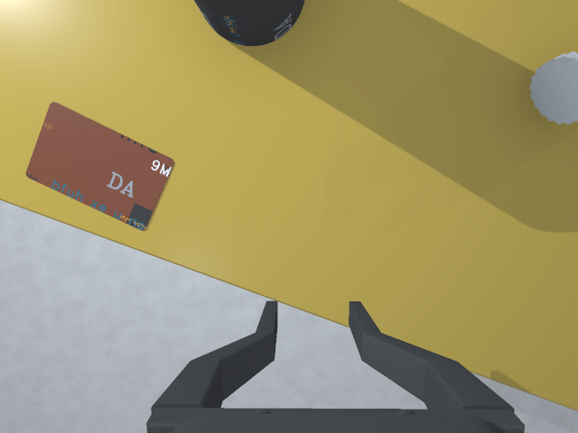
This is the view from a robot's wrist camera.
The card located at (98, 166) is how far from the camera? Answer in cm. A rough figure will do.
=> Somewhere near 21cm.
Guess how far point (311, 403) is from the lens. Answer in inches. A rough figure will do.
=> It's about 49in away.
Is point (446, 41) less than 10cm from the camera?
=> no
